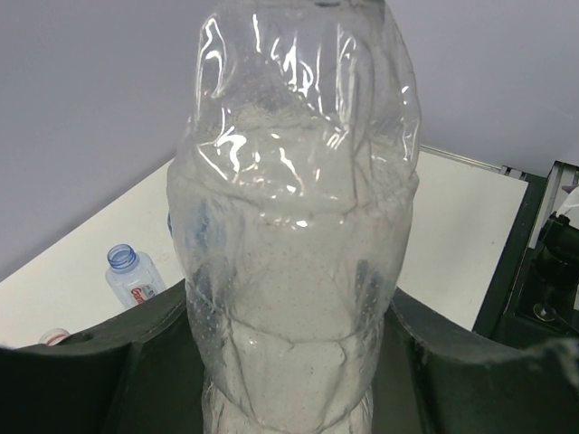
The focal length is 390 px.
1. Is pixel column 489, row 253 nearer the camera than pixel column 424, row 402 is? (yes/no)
No.
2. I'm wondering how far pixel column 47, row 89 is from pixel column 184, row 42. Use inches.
It's about 11.6 in.
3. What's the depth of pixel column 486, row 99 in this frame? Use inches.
Close to 30.3 in.
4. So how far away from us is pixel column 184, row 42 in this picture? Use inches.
About 32.6 in.
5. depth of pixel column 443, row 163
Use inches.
It's roughly 32.2 in from the lens.
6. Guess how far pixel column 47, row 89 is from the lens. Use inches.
I'd estimate 25.4 in.
